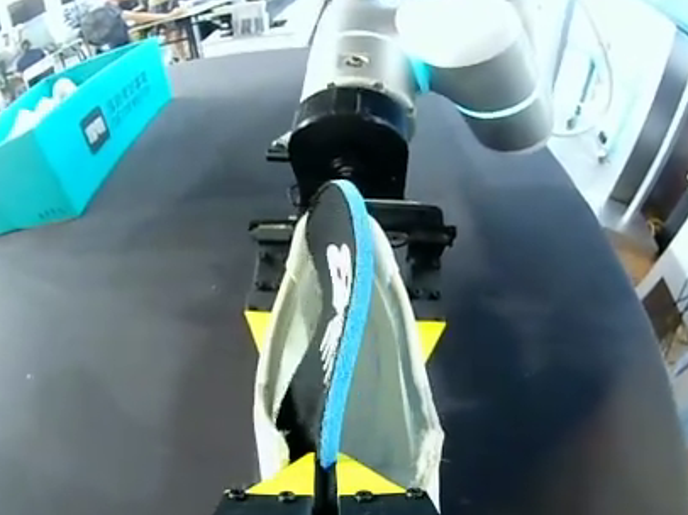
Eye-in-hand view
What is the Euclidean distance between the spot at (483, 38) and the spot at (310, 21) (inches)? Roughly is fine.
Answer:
A string stretched from the spot at (483, 38) to the spot at (310, 21) would measure 125 inches.
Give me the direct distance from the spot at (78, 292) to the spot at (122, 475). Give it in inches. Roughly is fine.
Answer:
distance from the spot at (78, 292) to the spot at (122, 475) is roughly 8 inches
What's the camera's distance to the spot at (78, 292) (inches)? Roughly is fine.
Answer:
The spot at (78, 292) appears at a camera distance of 11 inches.
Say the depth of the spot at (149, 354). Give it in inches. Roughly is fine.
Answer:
The spot at (149, 354) is at a depth of 9 inches.
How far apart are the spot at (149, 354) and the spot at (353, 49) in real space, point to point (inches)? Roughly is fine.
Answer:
In the real scene, the spot at (149, 354) and the spot at (353, 49) are separated by 11 inches, point to point.
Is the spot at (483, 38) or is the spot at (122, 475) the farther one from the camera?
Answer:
Of the spot at (483, 38) and the spot at (122, 475), the more distant from the viewpoint is the spot at (483, 38).
